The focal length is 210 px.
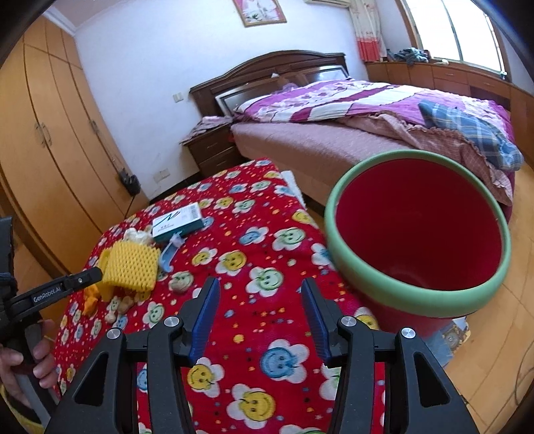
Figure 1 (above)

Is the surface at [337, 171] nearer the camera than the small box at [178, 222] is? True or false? false
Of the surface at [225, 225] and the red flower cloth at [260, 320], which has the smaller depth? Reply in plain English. That's the red flower cloth at [260, 320].
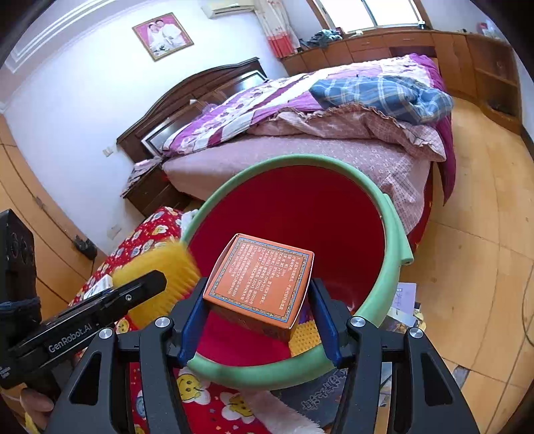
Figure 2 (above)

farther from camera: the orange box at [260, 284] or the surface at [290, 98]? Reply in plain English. The surface at [290, 98] is the more distant one.
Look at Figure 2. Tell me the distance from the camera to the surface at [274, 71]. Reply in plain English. The camera is 2443 mm from the surface at [274, 71].
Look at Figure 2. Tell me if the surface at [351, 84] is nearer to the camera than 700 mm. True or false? true
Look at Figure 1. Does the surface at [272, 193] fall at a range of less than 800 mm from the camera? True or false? true
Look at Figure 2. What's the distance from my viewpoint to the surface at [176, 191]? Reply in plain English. Close to 1777 mm.
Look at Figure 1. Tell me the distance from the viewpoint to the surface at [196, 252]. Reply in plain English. Estimated at 282 mm.
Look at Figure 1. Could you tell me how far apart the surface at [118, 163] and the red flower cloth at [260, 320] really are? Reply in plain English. approx 1964 mm
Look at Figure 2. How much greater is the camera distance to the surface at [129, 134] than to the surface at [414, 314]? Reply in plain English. Approximately 1334 mm.
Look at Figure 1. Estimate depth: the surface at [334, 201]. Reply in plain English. About 232 mm.
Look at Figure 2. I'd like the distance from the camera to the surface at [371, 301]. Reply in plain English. 100 mm or so.
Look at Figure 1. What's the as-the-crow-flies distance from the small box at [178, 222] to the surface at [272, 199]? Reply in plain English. It comes to 155 mm.
